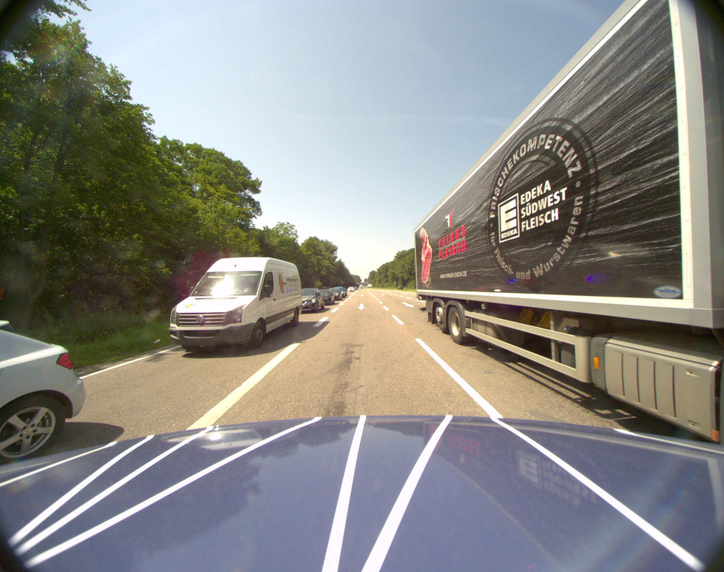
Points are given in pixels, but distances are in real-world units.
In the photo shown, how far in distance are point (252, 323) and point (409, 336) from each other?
185 inches

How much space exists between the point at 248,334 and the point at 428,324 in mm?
6234

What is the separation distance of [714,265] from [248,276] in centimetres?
779

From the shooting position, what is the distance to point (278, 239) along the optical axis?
3986 cm

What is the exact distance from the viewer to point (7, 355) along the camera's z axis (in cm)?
244

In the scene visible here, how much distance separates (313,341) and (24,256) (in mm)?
15860

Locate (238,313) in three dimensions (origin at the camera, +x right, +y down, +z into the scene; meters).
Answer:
(-3.04, 0.60, 6.19)

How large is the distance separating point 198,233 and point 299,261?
27219 millimetres

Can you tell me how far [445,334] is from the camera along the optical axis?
7.06 metres

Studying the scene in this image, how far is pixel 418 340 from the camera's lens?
7.50 meters

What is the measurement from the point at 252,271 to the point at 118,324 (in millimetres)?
5515

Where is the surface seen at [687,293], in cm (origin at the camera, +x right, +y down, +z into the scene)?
(235, 4, 184)

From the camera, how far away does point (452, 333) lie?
667cm

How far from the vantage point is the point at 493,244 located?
4.16 meters

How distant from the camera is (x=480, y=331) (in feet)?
16.8

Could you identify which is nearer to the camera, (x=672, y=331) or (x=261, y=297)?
(x=672, y=331)

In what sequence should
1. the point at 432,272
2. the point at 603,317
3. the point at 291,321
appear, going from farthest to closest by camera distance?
the point at 291,321
the point at 432,272
the point at 603,317

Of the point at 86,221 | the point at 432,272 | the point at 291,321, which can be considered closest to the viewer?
the point at 432,272

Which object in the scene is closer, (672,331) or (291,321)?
(672,331)

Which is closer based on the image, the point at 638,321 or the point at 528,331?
the point at 638,321

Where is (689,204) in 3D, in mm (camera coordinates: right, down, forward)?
(2236, -578, 1742)

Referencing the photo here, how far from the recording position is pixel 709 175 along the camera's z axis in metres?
1.61

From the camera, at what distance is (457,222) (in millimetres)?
5778
